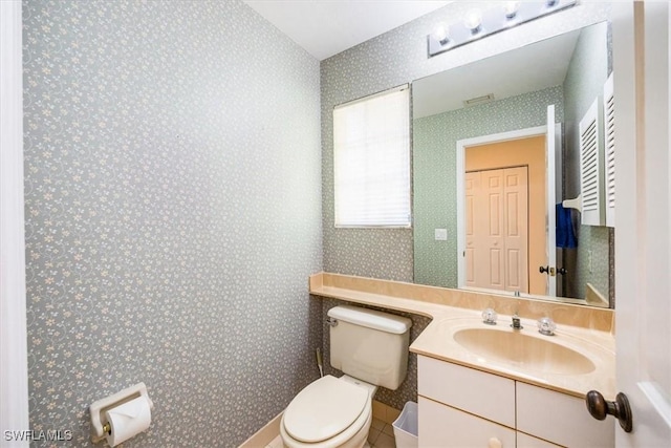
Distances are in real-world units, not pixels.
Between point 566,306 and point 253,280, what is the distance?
1.51m

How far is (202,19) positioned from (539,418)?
2.06 meters

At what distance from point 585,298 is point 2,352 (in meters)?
1.97

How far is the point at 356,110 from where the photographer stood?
1.80 metres

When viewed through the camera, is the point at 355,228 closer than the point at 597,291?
No

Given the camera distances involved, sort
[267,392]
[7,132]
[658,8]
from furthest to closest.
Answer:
[267,392] > [7,132] > [658,8]

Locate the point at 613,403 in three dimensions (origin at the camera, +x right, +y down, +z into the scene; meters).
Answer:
(0.58, 0.38, 0.56)

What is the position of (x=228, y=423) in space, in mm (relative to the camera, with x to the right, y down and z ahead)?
(-535, 991, 1334)

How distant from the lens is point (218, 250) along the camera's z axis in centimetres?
130

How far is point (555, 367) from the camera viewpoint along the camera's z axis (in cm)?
110

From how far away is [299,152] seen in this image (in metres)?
1.76

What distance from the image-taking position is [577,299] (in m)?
1.20

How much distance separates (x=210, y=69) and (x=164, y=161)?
0.51 m

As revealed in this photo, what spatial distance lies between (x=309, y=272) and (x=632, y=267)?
1.54 metres

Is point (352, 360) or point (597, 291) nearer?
point (597, 291)

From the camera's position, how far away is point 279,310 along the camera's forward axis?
63.6 inches

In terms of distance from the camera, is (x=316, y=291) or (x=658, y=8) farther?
(x=316, y=291)

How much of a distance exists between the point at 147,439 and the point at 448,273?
1.56 metres

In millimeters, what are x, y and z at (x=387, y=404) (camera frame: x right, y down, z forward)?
(327, 1137, 1690)

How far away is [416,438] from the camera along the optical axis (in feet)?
4.21

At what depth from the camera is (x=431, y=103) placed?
5.03 ft

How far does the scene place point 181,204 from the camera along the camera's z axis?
3.82 feet

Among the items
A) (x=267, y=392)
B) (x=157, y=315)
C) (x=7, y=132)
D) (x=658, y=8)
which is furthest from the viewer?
(x=267, y=392)
